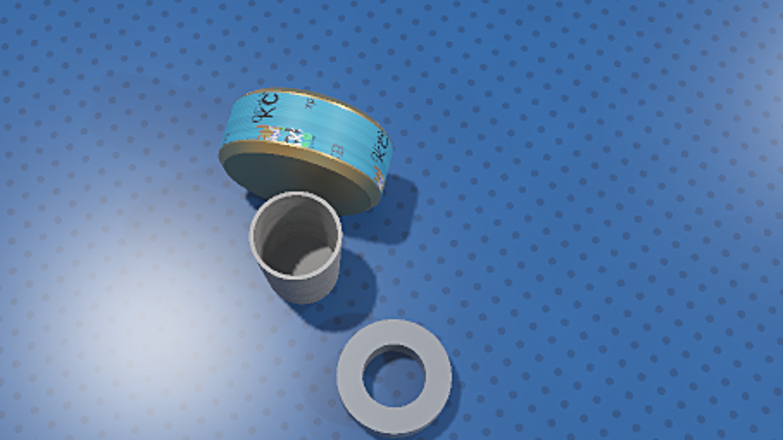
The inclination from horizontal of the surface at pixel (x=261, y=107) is 31°.
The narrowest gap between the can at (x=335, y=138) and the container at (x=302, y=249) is 8 mm.
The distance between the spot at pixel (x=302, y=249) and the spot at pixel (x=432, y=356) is 91 mm.
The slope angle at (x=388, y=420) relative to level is 0°.
